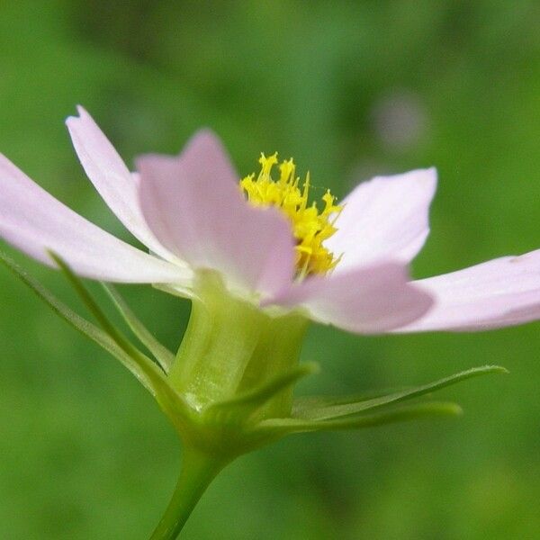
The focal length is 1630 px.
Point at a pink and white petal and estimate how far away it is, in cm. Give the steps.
Location: (214, 217)
Edge pixels: (144, 156), (286, 283)
Size in the image = sqrt((286 - 144)^2 + (283 - 156)^2) = 191 px
Physical size ≈ 1.3 cm
Distance from the camera = focal length * physical size / size in the image = 1630 * 1.3 / 191 = 11.1 cm
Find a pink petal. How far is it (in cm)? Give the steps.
Location: (360, 299)
Edge pixels: (265, 302), (432, 301)
Size in the image = sqrt((432 - 265)^2 + (302 - 301)^2) = 167 px
Physical size ≈ 1.1 cm
Distance from the camera = focal length * physical size / size in the image = 1630 * 1.1 / 167 = 10.7 cm
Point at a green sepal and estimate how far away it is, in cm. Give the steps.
Location: (378, 401)
Edge pixels: (293, 416), (506, 371)
Size in the image = sqrt((506 - 293)^2 + (416 - 371)^2) = 218 px
Physical size ≈ 1.5 cm
Distance from the camera = focal length * physical size / size in the image = 1630 * 1.5 / 218 = 11.2 cm
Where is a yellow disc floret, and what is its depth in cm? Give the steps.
Location: (296, 212)
Edge pixels: (260, 157), (333, 267)
Size in the image = sqrt((333 - 260)^2 + (267 - 157)^2) = 132 px
Physical size ≈ 1.1 cm
Distance from the camera = focal length * physical size / size in the image = 1630 * 1.1 / 132 = 13.6 cm
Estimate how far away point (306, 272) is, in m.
0.13
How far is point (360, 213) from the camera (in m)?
0.15
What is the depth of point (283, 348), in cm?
11.7
